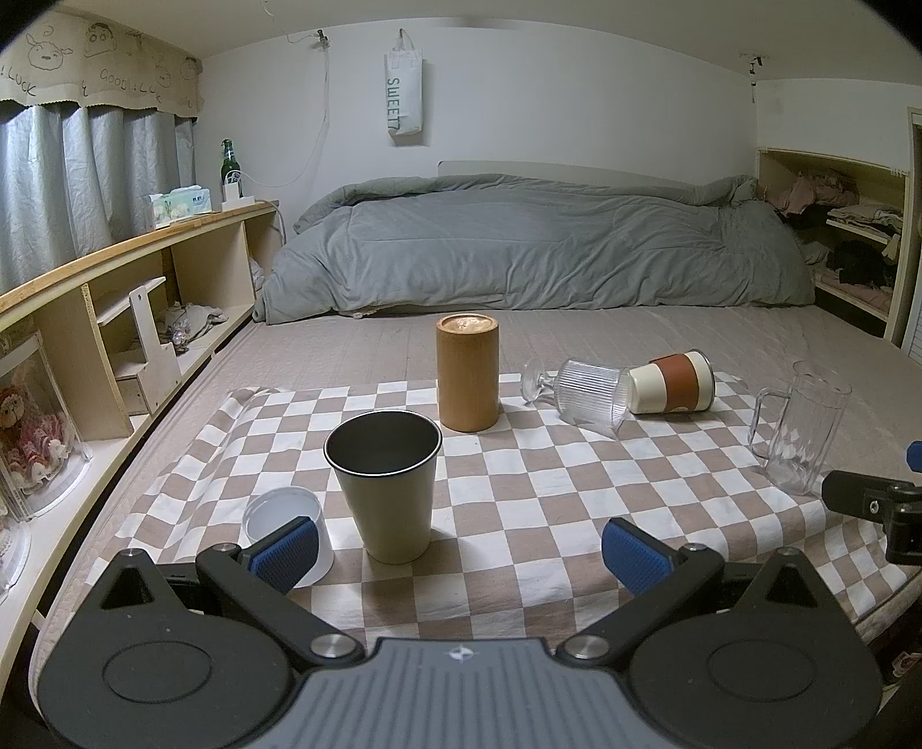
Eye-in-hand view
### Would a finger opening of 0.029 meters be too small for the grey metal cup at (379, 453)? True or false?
true

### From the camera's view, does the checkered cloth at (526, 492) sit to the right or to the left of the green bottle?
right

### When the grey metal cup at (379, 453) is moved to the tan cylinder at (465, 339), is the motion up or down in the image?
up

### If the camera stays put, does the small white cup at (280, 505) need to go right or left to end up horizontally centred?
right

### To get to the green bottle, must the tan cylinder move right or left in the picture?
left

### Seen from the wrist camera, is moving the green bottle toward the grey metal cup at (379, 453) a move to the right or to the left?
right

